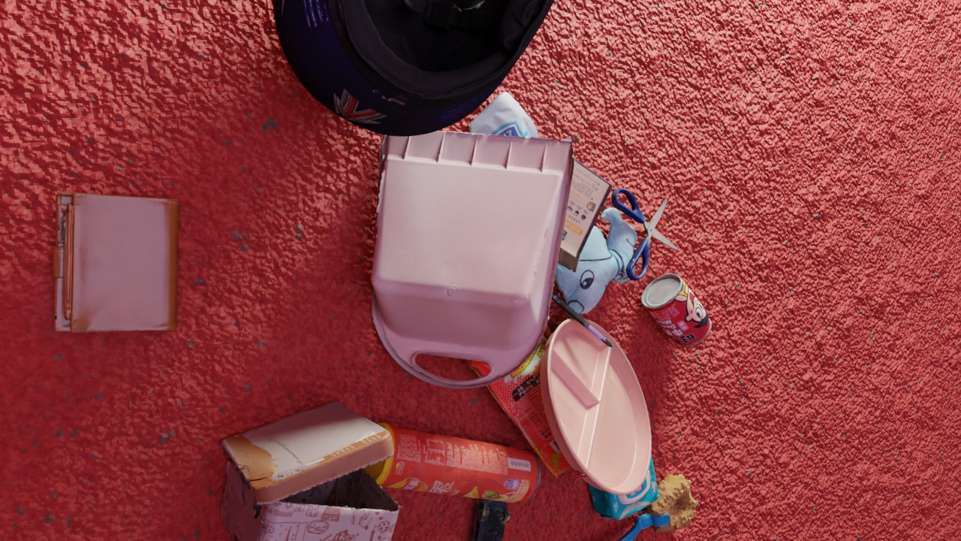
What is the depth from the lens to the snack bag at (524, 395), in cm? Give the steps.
Opposite edges: (546, 333), (567, 471)
Real size parallel to the image plane ≈ 18.1 cm
Size in pixels = √((567 - 546)² + (471 - 333)²) = 140 px
Focal length ≈ 690 px
Depth = focal length · real size / size in pixels = 690 · 18.1 / 140 = 89.2 cm
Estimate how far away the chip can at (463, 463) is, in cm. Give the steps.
Opposite edges: (369, 466), (531, 496)
Real size parallel to the image plane ≈ 19.8 cm
Size in pixels = √((531 - 369)² + (496 - 466)²) = 165 px
Depth = focal length · real size / size in pixels = 690 · 19.8 / 165 = 82.8 cm
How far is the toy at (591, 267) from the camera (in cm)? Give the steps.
Opposite edges: (631, 226), (567, 303)
Real size parallel to the image plane ≈ 13.6 cm
Size in pixels = √((631 - 567)² + (303 - 226)²) = 100 px
Depth = focal length · real size / size in pixels = 690 · 13.6 / 100 = 93.8 cm
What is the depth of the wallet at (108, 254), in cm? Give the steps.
Opposite edges: (115, 195), (115, 330)
Real size parallel to the image plane ≈ 12.9 cm
Size in pixels = 330 - 195 = 135 px
Depth = focal length · real size / size in pixels = 690 · 12.9 / 135 = 65.9 cm
